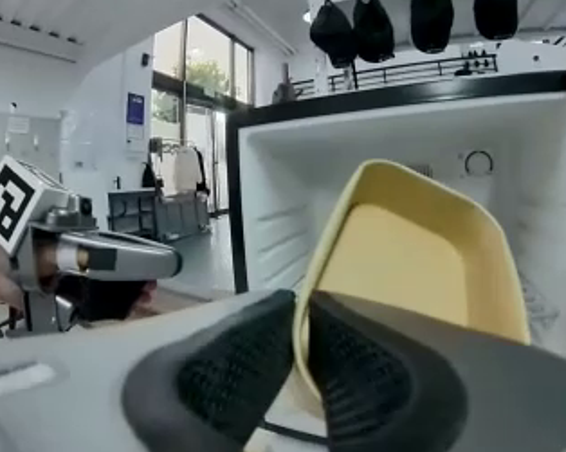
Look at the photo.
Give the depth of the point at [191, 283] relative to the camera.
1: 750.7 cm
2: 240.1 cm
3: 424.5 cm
2: 240.1 cm
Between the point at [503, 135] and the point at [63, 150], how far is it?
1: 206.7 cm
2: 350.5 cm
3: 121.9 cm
2: 350.5 cm
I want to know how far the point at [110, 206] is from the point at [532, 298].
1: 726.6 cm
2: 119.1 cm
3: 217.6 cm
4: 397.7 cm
4: 397.7 cm
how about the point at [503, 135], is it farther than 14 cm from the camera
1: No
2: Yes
2: Yes
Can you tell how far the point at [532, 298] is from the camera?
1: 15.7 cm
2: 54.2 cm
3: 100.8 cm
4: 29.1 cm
4: 29.1 cm
